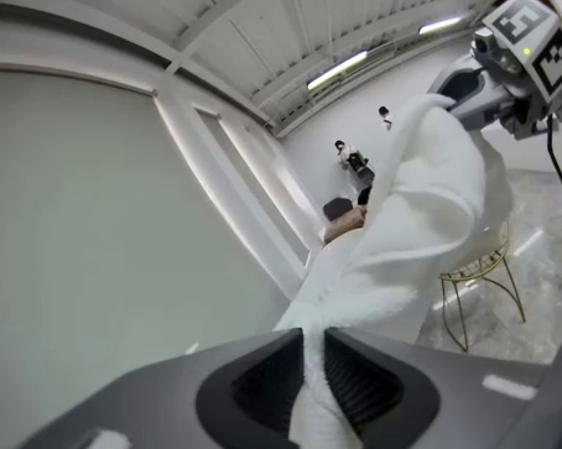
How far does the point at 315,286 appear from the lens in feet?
3.755

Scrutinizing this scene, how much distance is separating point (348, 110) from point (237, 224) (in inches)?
147.92

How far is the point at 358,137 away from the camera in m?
3.638

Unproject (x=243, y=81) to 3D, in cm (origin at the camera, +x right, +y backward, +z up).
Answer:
(-55.2, -221.2, 195.1)

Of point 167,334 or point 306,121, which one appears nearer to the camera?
point 167,334

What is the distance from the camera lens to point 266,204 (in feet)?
6.674

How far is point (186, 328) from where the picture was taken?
0.638 metres

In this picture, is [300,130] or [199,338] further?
[300,130]

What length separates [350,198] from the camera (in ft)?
12.561

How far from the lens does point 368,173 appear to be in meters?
3.182

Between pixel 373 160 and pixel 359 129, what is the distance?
0.740 metres

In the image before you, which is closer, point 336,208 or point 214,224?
point 214,224

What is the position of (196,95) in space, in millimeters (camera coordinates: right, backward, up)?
(-857, -1602, 1272)

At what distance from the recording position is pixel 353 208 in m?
2.454

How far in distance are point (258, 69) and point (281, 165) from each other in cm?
143.3

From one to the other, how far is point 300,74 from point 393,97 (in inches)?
91.38

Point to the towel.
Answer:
(401, 223)

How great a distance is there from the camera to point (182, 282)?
29.57 inches
